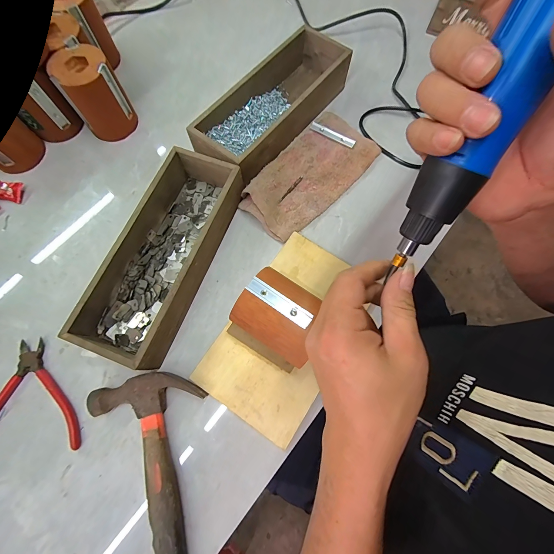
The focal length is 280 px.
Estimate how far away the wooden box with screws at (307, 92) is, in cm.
44.2
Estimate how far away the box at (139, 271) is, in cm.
36.9
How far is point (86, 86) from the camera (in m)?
0.388
